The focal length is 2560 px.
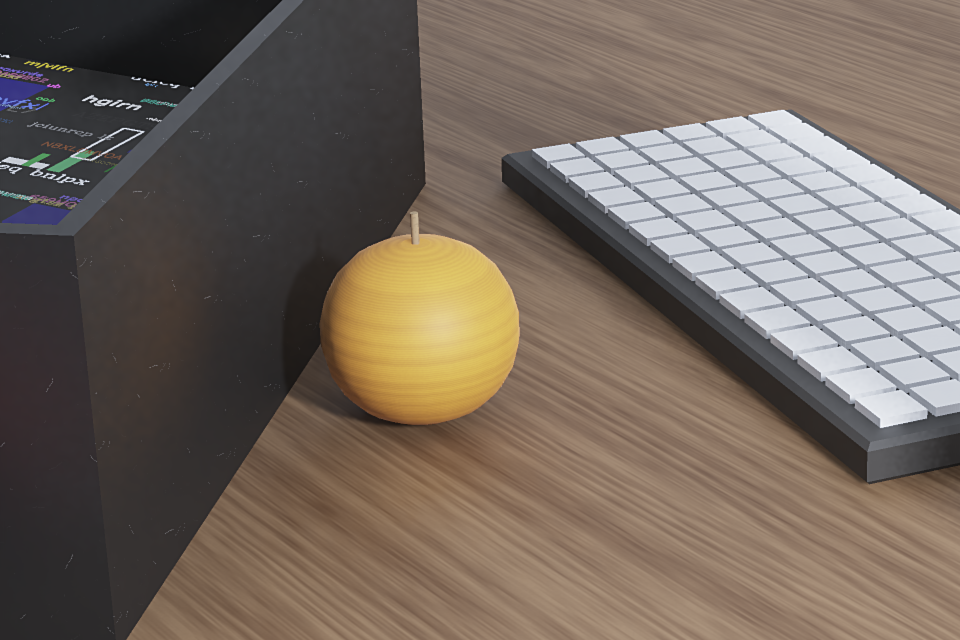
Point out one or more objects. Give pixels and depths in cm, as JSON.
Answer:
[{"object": "keyboard", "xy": [782, 271], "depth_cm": 88.2}]

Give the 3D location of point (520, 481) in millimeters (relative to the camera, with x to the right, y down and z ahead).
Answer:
(12, 49, 776)

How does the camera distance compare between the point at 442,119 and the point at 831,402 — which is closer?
the point at 831,402

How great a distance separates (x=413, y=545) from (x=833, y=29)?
0.548m

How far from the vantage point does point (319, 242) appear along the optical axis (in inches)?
34.43

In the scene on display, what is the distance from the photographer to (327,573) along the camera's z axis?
0.726 m

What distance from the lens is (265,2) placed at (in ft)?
3.306

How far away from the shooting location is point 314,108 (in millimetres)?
861

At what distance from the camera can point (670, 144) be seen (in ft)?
3.322

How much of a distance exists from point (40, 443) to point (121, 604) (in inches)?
2.08

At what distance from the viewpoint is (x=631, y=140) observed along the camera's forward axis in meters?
1.019

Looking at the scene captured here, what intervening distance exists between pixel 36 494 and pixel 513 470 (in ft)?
0.550

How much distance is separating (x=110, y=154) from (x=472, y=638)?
0.901 ft

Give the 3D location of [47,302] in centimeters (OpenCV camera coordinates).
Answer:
(-11.0, -0.4, 65.1)

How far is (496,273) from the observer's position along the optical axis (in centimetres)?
80.5

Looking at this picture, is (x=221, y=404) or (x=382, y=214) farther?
(x=382, y=214)

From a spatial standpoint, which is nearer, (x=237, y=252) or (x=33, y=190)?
(x=237, y=252)

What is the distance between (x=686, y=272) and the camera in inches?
34.96
